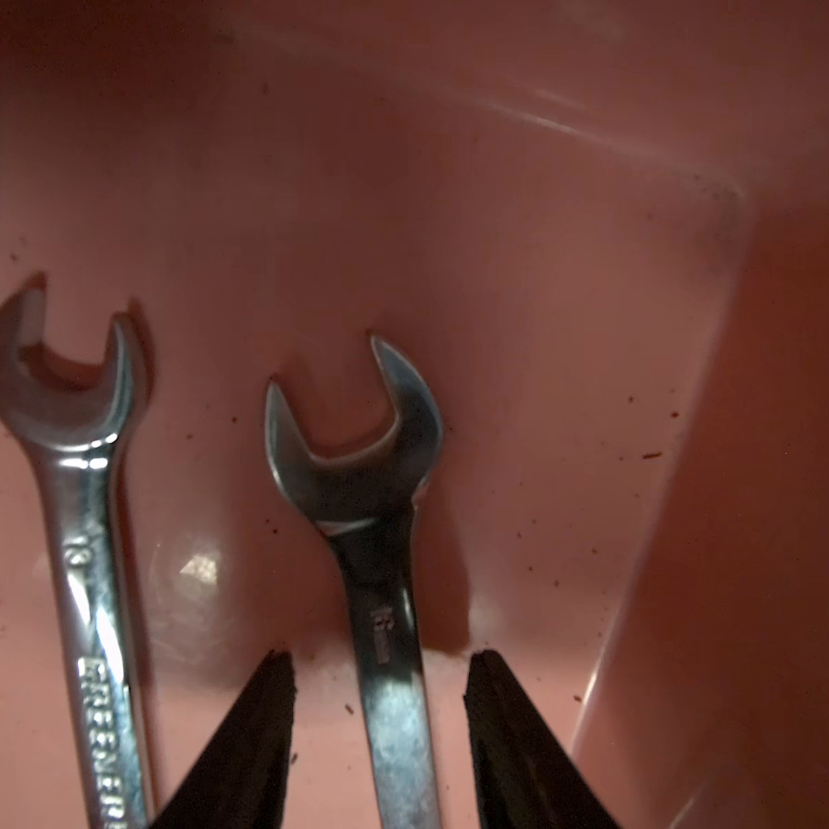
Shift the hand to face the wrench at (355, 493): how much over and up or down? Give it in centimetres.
0.5 to the left and 3.5 up
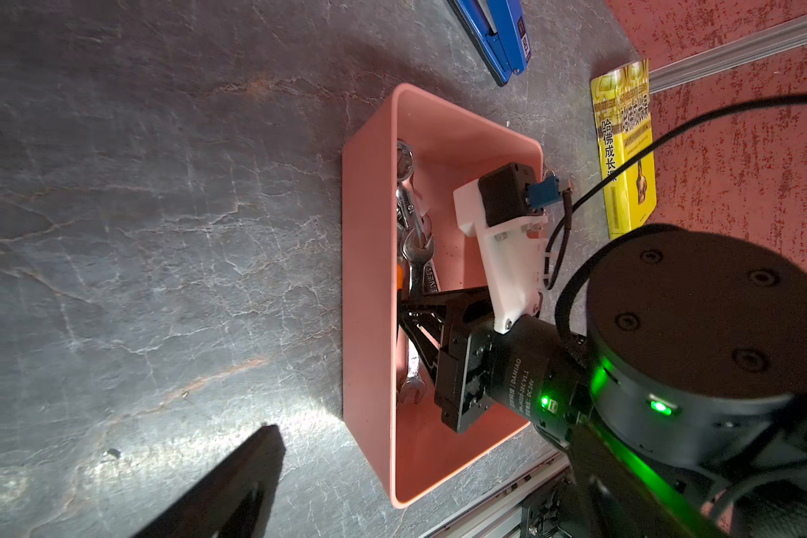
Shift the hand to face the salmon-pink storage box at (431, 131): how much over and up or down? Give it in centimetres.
0.3 to the right and 7.1 up
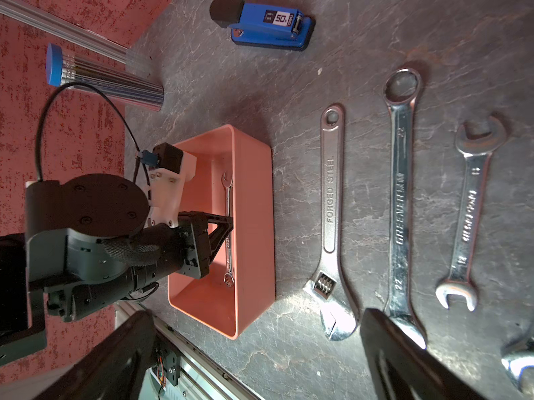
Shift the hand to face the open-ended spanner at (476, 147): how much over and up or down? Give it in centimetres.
18.3 to the right and 3.9 up
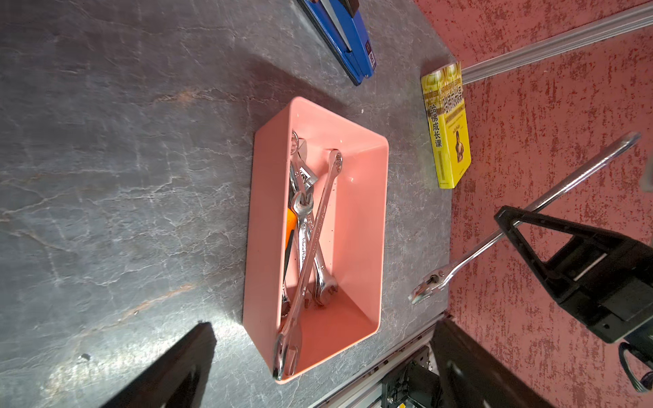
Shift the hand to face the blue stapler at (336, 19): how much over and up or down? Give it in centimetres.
1.8 to the right and 15.6 up
